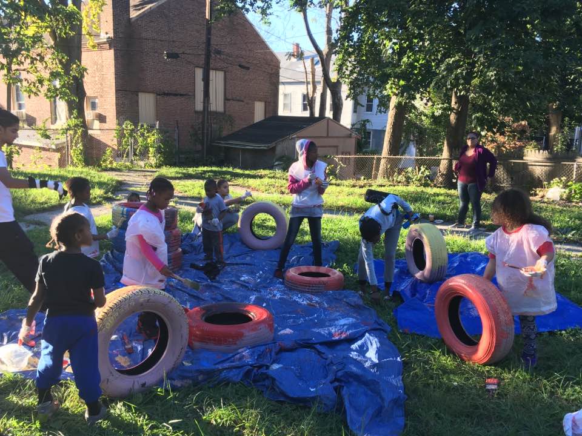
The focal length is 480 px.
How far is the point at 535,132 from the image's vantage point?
969 inches

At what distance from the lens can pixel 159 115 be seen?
2552 cm

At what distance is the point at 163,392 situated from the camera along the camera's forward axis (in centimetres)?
354

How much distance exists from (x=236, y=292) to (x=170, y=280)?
0.84 metres

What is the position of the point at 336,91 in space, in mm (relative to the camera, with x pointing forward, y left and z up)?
(28188, -2702, 7496)

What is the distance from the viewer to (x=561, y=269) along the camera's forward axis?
658cm

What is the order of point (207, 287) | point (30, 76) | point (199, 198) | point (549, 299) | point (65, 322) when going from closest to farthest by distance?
point (65, 322)
point (549, 299)
point (207, 287)
point (199, 198)
point (30, 76)

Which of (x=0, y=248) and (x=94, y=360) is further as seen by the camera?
(x=0, y=248)

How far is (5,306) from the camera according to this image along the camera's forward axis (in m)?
5.02

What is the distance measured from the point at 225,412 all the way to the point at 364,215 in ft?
9.73

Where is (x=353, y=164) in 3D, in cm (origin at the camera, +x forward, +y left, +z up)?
(2070, -272, 233)

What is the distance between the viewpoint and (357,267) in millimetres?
6105

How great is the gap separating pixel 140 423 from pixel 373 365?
1795 mm

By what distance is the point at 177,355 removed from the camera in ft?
12.2

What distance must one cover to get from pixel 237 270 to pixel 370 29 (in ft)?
36.0

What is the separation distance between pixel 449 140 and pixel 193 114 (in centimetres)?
1582

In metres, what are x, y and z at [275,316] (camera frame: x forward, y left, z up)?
(5.10, 0.17, -1.05)

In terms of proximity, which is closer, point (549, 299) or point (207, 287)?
point (549, 299)

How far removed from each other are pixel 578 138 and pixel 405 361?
99.4 ft

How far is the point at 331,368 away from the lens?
3.79 m

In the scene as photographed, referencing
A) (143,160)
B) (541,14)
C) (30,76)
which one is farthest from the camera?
(30,76)

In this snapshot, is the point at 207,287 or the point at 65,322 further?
the point at 207,287

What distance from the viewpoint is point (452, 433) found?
126 inches
